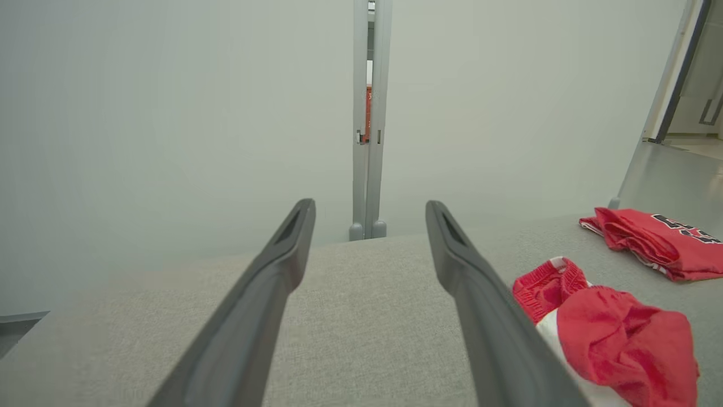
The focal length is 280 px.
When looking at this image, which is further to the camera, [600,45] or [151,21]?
[600,45]

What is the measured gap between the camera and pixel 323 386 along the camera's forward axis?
0.24m

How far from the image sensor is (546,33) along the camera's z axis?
0.69m

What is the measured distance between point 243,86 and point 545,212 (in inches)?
39.66

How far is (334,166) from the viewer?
701 millimetres

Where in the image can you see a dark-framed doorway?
[674, 74]

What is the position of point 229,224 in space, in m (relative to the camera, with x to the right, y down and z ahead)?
(-0.331, 0.075, 0.692)

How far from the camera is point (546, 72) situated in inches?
29.07

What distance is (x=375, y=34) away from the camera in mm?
603

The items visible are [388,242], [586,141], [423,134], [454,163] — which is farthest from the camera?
[586,141]

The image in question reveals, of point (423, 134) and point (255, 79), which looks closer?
point (255, 79)

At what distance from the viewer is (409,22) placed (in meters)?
0.61

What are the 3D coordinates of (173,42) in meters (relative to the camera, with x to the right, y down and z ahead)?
(-0.364, -0.297, 0.520)

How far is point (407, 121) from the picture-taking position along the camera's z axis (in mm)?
700

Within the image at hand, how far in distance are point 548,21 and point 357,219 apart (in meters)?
0.72

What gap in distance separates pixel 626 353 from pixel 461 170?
638 millimetres

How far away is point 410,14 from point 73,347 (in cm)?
77.4

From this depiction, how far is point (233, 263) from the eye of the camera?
16.39 inches
